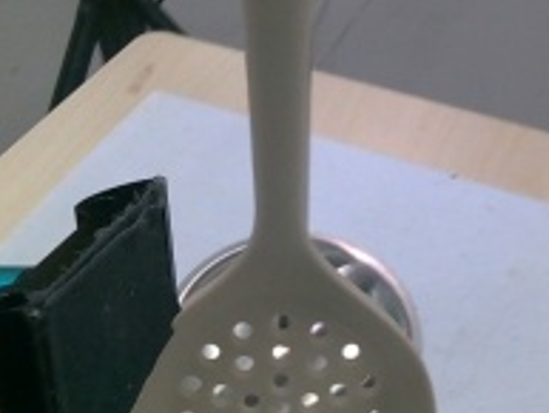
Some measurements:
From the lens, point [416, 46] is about 165.1 centimetres away.
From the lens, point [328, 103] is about 52.7 centimetres away.
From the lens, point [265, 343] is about 19.7 centimetres away.
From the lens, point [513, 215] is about 41.5 centimetres away.
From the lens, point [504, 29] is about 169.9 centimetres away.
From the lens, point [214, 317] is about 19.6 centimetres away.
